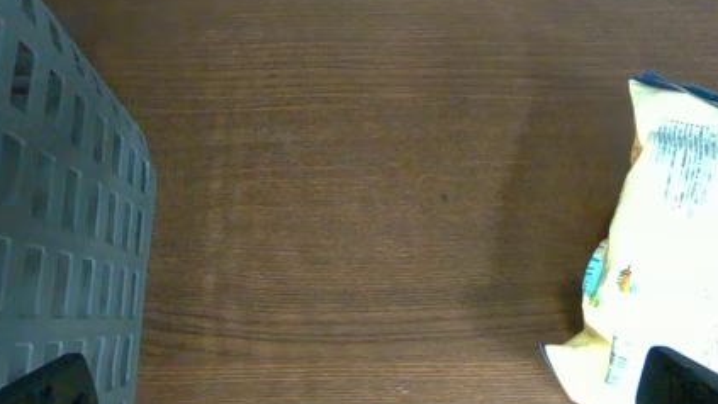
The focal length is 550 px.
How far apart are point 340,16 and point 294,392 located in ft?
0.893

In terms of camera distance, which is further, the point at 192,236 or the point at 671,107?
the point at 192,236

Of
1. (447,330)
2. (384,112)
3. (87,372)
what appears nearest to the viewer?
(87,372)

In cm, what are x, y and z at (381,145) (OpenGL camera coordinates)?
(1.6, 4.1, -39.3)

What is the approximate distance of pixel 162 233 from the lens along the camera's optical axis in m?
0.389

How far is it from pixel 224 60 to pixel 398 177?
6.26 inches

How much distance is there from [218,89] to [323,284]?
0.165 metres

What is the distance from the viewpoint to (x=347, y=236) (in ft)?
1.246

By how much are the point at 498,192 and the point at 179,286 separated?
0.228 m

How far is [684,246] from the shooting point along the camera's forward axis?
1.016 feet

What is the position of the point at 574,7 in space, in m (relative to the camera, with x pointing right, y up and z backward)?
(0.163, 0.147, -0.407)

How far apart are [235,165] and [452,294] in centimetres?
17.6

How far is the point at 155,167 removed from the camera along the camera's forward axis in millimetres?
396

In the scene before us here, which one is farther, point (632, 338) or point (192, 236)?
point (192, 236)

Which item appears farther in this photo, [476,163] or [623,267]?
[476,163]

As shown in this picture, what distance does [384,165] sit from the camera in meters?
0.389

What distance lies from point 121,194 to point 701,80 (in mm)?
399

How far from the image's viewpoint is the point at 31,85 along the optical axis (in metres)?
0.209

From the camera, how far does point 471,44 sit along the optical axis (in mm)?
405

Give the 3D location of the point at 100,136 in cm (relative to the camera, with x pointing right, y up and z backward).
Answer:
(-12.9, 3.3, -27.7)

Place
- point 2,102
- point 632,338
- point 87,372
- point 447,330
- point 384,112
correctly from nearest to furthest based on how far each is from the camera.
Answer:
point 87,372 < point 2,102 < point 632,338 < point 447,330 < point 384,112

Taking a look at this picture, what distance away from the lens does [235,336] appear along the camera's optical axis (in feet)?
1.213

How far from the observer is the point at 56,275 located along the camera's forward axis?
0.240 metres
